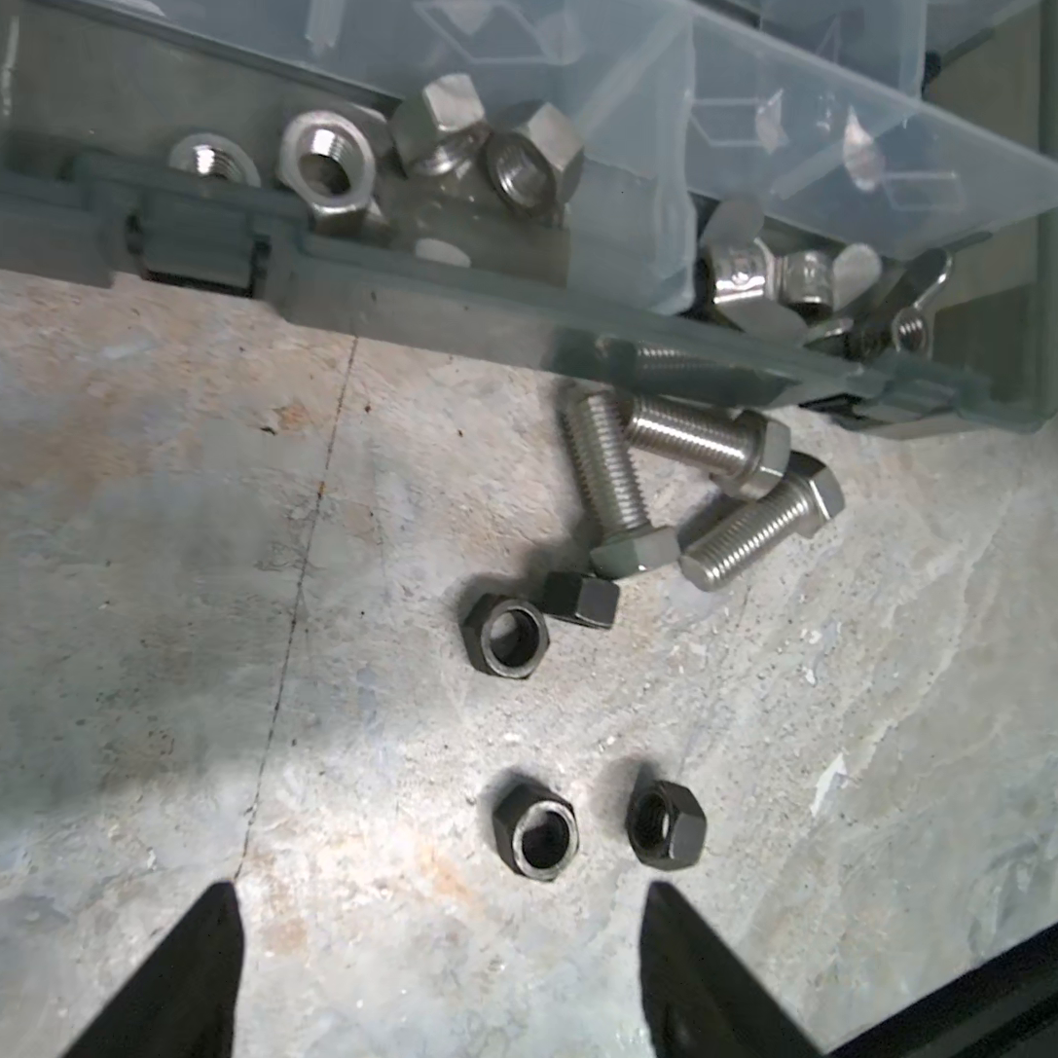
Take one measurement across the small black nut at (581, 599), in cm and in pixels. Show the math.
Actual span ≈ 2.0 cm
Edges: (543, 591), (616, 607)
Span in pixels = √((616 − 543)² + (607 − 591)²) = 75 px
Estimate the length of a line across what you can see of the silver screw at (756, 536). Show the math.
Actual span ≈ 5.2 cm
Edges: (700, 588), (830, 470)
Span in pixels = √((830 − 700)² + (588 − 470)²) = 176 px
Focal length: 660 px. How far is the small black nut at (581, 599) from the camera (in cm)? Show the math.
Depth = focal length × actual span ÷ span in pixels = 660 × 2.0 ÷ 75 = 17.6 cm
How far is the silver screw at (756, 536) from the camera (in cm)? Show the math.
Depth = focal length × actual span ÷ span in pixels = 660 × 5.2 ÷ 176 = 19.5 cm
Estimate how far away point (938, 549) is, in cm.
24.7
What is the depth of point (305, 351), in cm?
17.1
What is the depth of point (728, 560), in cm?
19.6
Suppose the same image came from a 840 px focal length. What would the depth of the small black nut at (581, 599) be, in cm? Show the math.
Depth = focal length × actual span ÷ span in pixels = 840 × 2.0 ÷ 75 = 22.4 cm
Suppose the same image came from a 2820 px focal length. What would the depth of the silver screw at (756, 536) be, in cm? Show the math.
Depth = focal length × actual span ÷ span in pixels = 2820 × 5.2 ÷ 176 = 83.3 cm
